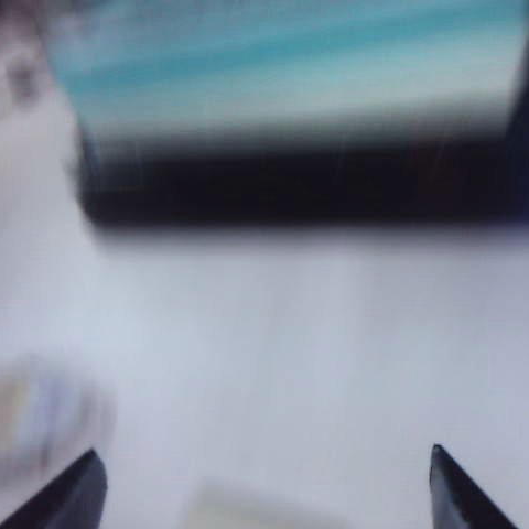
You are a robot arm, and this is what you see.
How much further along its pointing direction must the tool tip go to reach the level of the tissue at pixel (251, 510)?
A: 0.076m B: 0.038m
Answer: A
what correction lines the end effector up with the tissue at pixel (251, 510)? horizontal and vertical
A: right by 0.023m, then down by 0.138m B: right by 0.023m, then up by 0.138m C: left by 0.023m, then up by 0.138m D: left by 0.023m, then down by 0.138m
Answer: D
